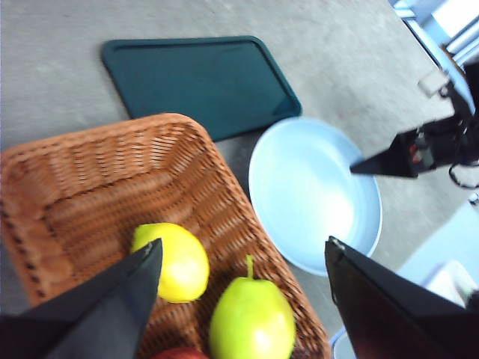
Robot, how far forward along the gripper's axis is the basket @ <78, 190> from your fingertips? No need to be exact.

Ignoring sideways offset, the basket is ahead of the fingertips along the gripper's axis by 185 millimetres.

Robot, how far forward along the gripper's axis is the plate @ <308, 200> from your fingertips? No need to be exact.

Ignoring sideways offset, the plate @ <308, 200> is ahead of the fingertips along the gripper's axis by 318 millimetres.

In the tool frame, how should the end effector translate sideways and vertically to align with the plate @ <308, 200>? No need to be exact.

The alignment correction needed for the plate @ <308, 200> in the end effector's frame is 88 millimetres right and 120 millimetres down.

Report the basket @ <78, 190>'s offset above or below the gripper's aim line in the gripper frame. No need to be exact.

In gripper coordinates, the vertical correction needed to align with the basket @ <78, 190> is 51 millimetres down.

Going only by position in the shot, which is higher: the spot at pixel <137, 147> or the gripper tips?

The spot at pixel <137, 147> is higher in the shot.

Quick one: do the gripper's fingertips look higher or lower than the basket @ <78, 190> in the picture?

In the picture, the gripper's fingertips appear lower than the basket @ <78, 190>.

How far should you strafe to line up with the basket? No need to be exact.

The TCP must translate sideways to align with the basket, by 158 millimetres left.

